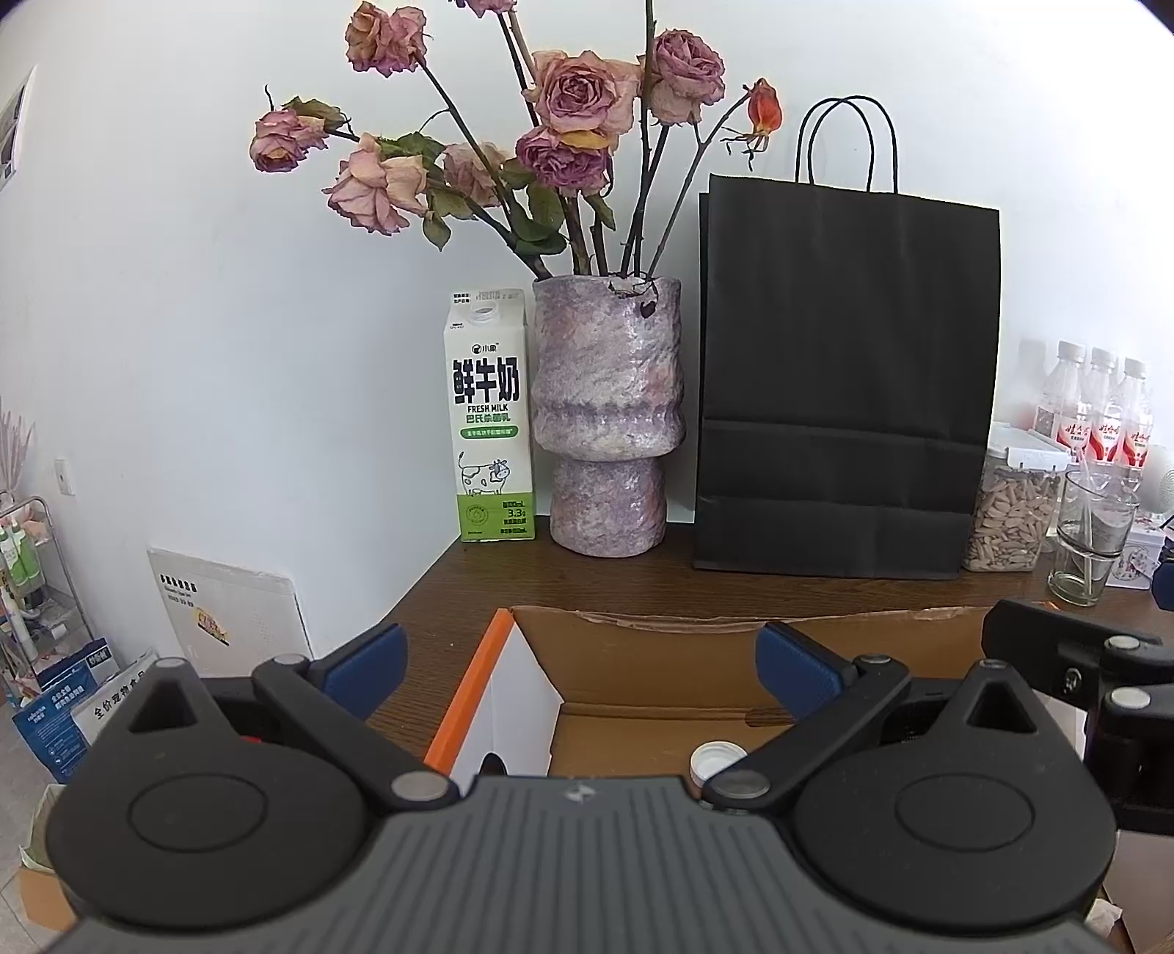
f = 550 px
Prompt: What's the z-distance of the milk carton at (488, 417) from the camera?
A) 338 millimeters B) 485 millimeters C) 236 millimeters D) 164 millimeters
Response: B)

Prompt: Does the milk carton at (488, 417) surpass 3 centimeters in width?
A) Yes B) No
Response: A)

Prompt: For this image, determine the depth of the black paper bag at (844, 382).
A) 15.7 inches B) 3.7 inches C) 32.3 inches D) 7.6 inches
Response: A)

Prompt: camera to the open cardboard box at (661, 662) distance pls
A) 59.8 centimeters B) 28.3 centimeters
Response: B)

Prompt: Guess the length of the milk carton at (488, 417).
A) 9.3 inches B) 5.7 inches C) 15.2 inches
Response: A)

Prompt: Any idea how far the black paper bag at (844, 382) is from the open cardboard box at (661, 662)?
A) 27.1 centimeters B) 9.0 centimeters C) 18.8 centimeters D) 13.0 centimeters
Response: A)

